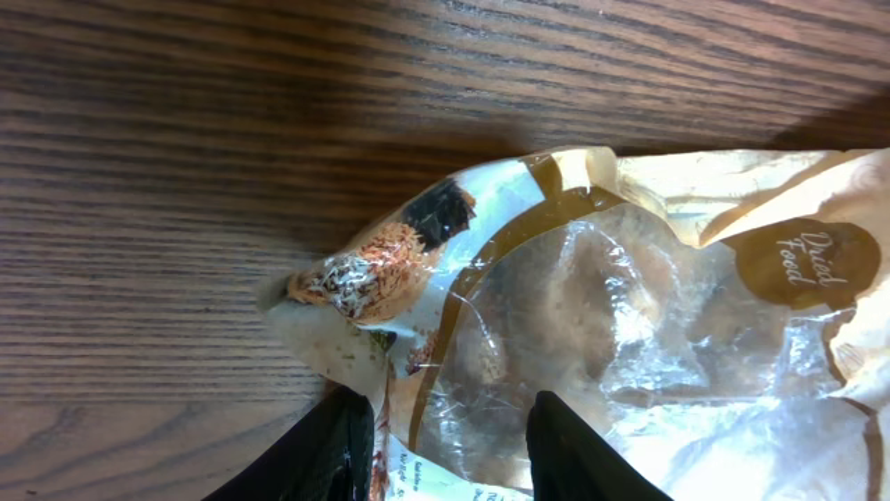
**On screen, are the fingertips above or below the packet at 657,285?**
below

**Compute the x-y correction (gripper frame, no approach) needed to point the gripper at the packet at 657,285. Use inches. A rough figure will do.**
right: 2; up: 1

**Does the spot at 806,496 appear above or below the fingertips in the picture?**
below

